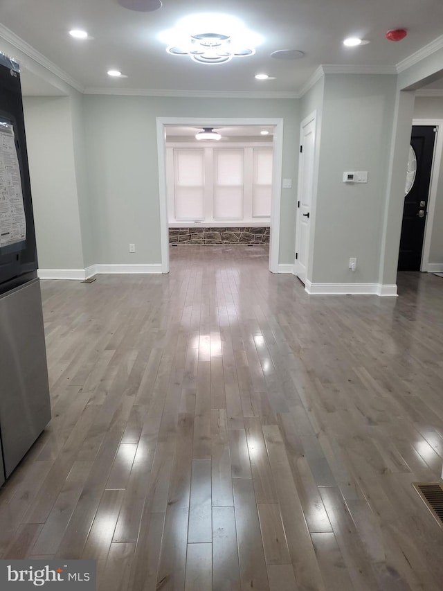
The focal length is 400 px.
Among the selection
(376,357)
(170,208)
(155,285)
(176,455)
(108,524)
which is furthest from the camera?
(170,208)

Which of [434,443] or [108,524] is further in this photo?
[434,443]

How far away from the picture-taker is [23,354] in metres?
1.88

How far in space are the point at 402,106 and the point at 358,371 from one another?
132 inches

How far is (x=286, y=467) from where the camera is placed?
192 centimetres

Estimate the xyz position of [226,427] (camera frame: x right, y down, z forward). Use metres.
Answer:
(0.03, 0.74, 2.24)

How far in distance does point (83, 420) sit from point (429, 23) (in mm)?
3973

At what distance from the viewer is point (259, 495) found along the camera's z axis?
1734 millimetres

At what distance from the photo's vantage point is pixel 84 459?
6.48 feet

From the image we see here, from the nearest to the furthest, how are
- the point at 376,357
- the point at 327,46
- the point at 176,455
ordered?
the point at 176,455
the point at 376,357
the point at 327,46

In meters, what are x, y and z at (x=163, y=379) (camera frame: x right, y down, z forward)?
(-0.41, 0.59, 2.82)

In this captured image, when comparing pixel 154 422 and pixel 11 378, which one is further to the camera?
pixel 154 422

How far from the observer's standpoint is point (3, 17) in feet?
10.7

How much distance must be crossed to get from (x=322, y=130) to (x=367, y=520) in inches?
169

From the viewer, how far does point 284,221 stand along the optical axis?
20.4 ft

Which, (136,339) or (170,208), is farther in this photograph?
(170,208)

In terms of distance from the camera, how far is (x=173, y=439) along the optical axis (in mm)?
2137

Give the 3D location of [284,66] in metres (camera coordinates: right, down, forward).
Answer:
(0.71, -2.58, 4.52)

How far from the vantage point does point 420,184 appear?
247 inches

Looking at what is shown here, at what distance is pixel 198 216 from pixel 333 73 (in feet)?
19.6

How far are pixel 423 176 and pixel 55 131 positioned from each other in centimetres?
544

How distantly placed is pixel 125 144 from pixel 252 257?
340 centimetres

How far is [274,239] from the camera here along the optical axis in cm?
632
